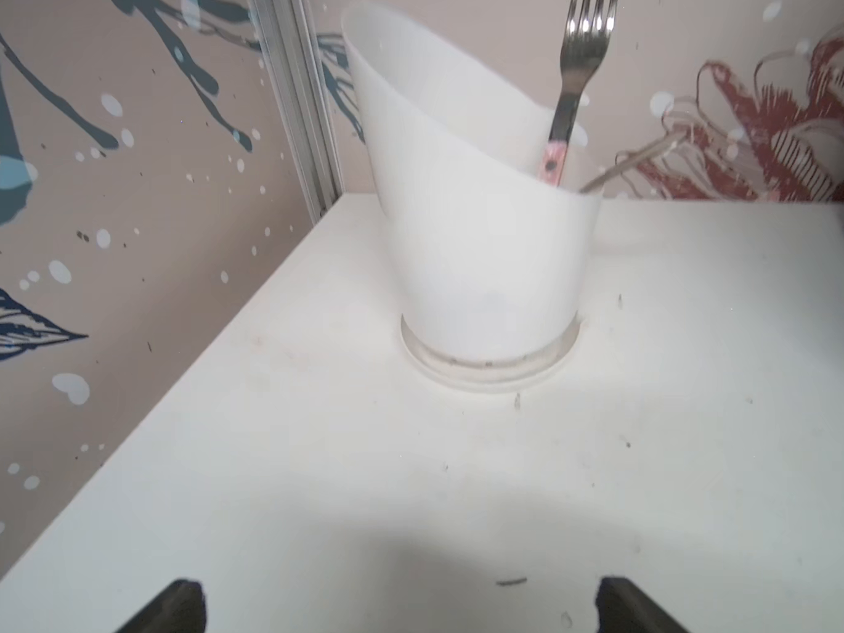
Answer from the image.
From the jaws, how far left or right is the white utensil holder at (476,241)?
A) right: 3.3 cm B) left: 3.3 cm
A)
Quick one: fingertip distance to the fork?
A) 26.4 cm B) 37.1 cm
A)
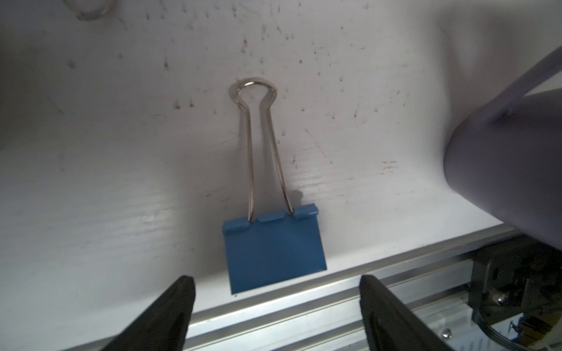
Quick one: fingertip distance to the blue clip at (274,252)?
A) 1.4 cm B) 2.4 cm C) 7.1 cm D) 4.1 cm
A)
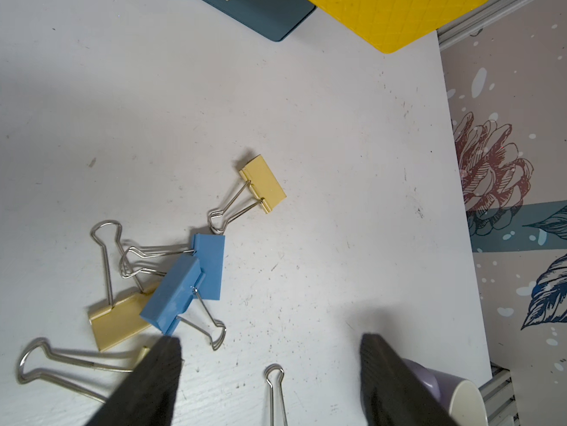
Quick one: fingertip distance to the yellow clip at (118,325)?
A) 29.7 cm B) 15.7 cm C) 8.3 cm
B)
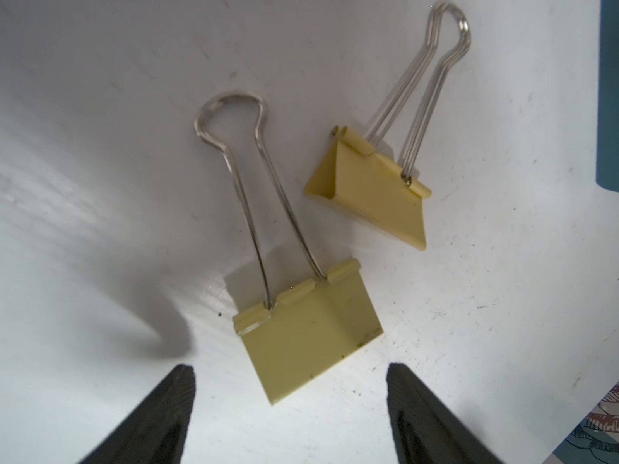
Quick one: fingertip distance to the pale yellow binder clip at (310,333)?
1.5 cm.
